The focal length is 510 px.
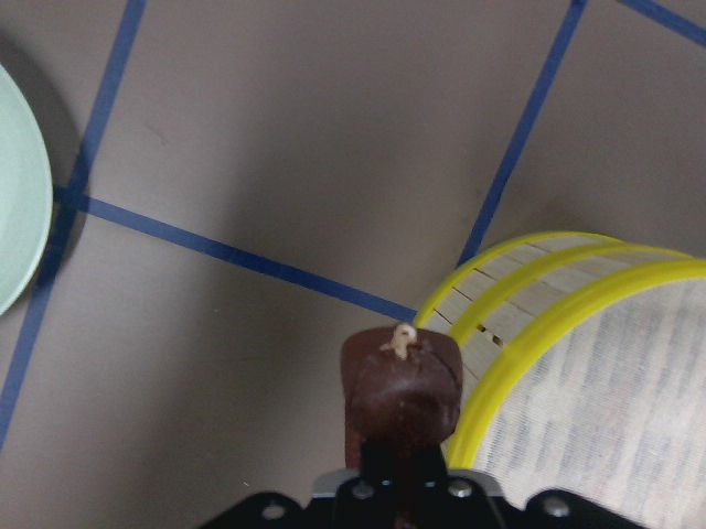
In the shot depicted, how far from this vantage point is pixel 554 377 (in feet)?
0.868

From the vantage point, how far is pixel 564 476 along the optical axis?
10.91 inches

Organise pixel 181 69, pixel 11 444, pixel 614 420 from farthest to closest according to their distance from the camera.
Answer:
1. pixel 11 444
2. pixel 181 69
3. pixel 614 420

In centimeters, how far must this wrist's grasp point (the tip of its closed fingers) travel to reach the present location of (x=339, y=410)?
19.3

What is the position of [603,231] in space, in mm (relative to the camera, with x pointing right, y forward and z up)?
(167, 346, 21)

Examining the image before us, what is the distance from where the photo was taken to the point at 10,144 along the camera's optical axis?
0.934ft

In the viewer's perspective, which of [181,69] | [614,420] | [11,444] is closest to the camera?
[614,420]

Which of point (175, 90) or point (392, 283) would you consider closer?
point (175, 90)

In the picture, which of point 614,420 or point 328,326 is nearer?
point 614,420

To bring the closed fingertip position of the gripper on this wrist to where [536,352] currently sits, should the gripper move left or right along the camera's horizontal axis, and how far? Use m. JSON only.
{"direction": "right", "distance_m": 0.065}

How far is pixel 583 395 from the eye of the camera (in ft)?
0.883

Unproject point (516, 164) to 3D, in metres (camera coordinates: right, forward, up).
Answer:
(0.103, 0.332, 0.064)

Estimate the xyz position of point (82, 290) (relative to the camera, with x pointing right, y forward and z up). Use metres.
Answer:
(-0.169, 0.313, -0.017)

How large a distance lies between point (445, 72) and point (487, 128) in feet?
0.144

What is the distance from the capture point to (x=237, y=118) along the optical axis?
1.005 feet

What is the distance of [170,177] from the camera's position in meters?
0.307

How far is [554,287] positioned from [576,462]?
0.105 m

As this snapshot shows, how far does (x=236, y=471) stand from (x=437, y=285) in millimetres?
185

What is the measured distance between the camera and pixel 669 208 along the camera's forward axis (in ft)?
1.148

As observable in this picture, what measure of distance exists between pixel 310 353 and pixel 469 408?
13.7cm

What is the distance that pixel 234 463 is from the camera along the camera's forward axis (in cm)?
34.5

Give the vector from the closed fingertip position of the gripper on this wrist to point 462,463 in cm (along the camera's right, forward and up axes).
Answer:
(3.5, 6.6, -3.0)

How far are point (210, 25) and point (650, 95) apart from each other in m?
0.282

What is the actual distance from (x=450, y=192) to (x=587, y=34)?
13.1 cm

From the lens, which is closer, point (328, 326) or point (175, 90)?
point (175, 90)

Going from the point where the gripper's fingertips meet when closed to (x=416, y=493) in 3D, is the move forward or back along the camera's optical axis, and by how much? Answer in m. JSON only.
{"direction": "back", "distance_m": 0.037}

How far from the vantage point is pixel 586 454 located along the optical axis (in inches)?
10.89
